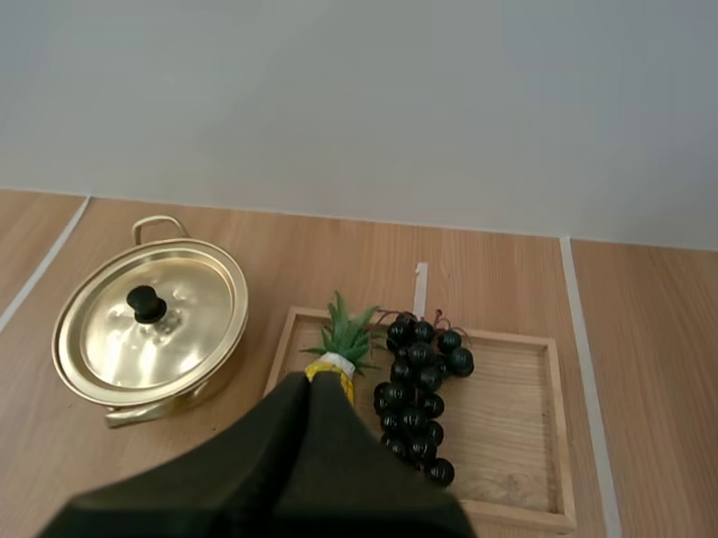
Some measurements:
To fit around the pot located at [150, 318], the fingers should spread 16 centimetres.
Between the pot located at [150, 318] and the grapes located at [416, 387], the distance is 23 centimetres.
